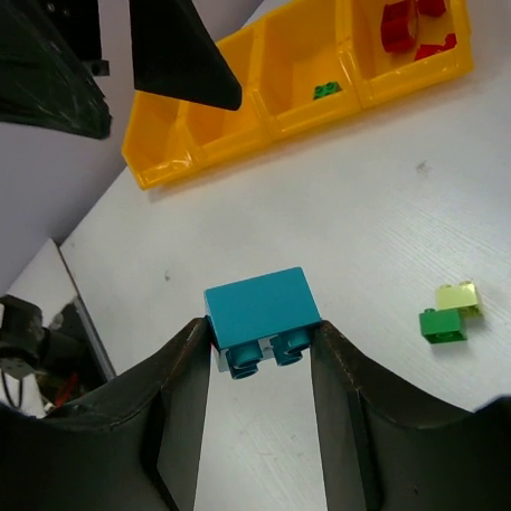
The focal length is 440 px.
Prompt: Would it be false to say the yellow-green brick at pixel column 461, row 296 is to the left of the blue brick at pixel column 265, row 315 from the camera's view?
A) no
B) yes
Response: B

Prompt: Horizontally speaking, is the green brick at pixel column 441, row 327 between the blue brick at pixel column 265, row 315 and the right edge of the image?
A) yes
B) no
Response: A

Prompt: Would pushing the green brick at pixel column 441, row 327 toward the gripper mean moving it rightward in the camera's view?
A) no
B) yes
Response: A

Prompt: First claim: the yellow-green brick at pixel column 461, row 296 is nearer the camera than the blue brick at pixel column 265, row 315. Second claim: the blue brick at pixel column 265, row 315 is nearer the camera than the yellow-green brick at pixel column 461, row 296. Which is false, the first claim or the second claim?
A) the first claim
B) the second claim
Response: A

